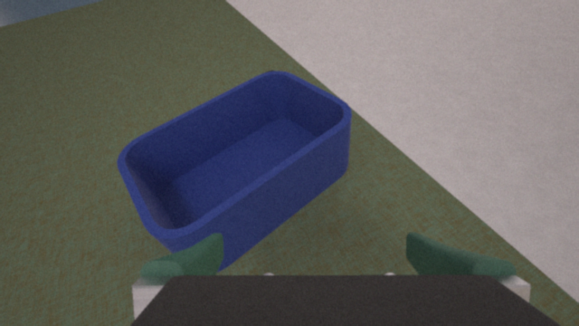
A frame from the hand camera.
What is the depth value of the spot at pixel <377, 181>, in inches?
I'd say 10.0 inches.
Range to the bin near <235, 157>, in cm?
29.8 centimeters from the camera.
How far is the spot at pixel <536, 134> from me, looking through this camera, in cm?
About 125.0 centimeters.
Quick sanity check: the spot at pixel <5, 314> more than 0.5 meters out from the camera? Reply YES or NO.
NO
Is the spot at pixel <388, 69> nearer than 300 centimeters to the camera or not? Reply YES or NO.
YES
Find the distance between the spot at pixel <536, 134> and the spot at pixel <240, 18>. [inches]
I'd say 58.0 inches.
